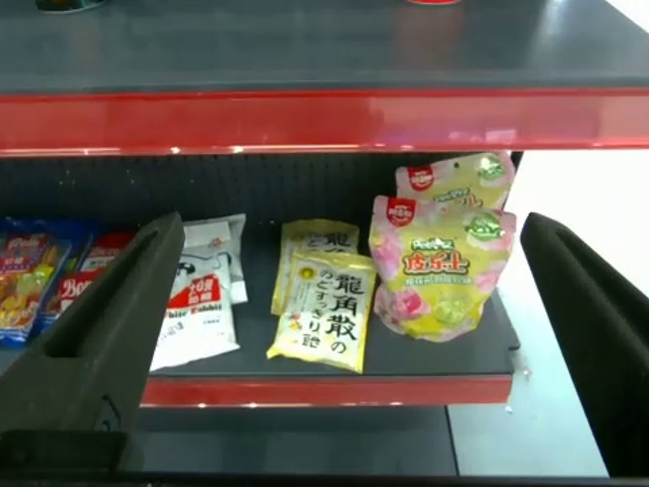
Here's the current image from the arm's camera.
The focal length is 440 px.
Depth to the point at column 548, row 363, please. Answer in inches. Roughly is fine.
The camera depth at the point at column 548, row 363 is 47 inches.
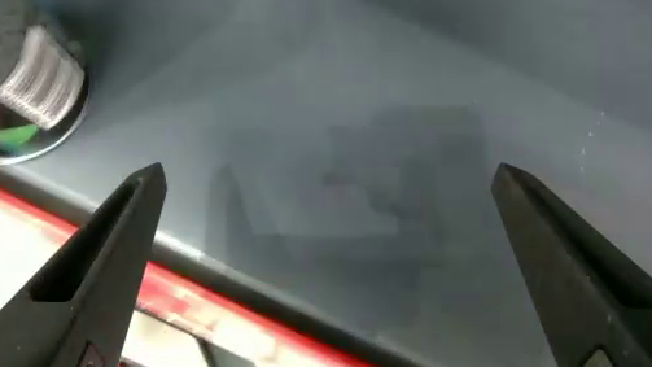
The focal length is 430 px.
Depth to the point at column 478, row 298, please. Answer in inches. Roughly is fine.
The camera depth at the point at column 478, row 298 is 7 inches.
